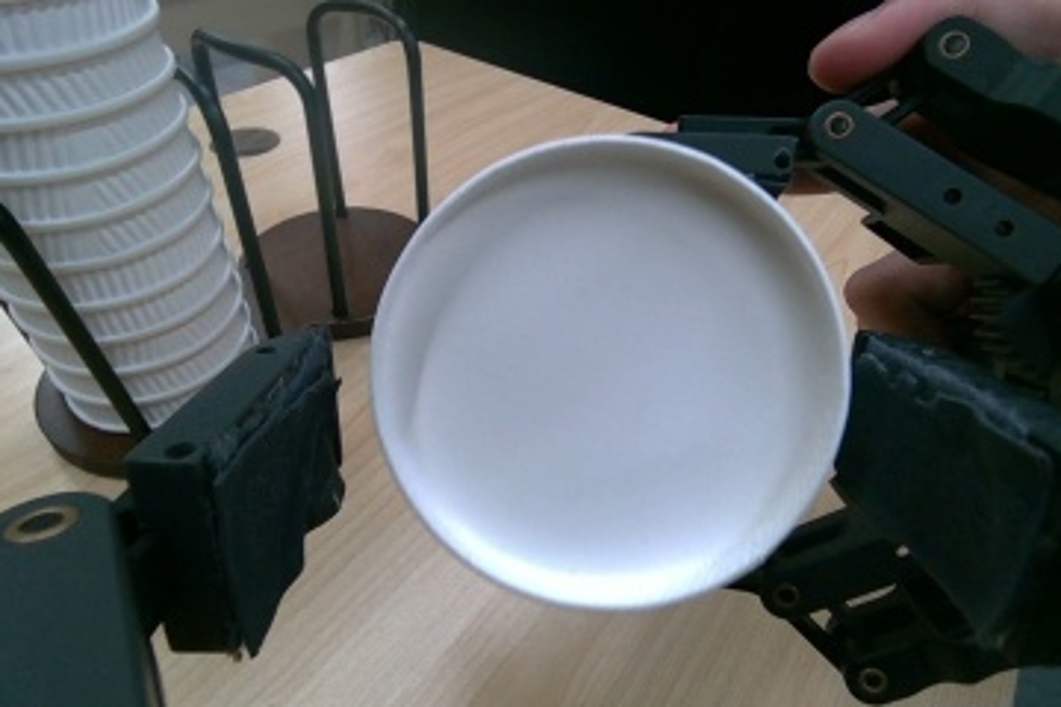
(1) Does the paper cup at pixel (614, 375) stretch wider than 0.1 m? Format: JSON
Solution: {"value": false}
(2) Estimate the distance between the camera and the paper cup at pixel (614, 375). Give it in meters. Round it. Format: JSON
Solution: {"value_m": 0.07}
